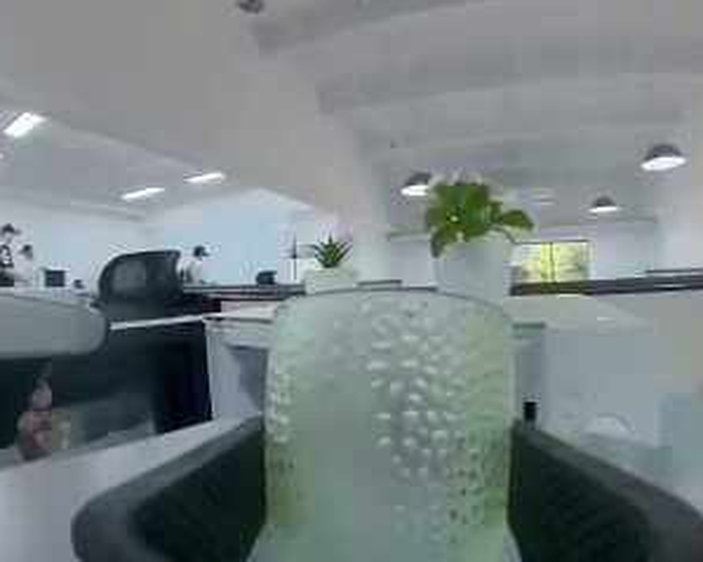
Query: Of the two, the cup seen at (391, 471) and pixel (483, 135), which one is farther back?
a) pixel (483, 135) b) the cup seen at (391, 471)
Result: a
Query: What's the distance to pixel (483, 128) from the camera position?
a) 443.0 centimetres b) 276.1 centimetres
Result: a
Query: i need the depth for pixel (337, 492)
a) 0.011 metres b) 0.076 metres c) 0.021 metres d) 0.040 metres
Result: b
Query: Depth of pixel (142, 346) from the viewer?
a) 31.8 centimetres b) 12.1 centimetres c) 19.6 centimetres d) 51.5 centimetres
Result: a
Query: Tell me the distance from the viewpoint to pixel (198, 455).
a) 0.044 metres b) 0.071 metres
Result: b
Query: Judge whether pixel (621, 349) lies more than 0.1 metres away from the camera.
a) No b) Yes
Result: b
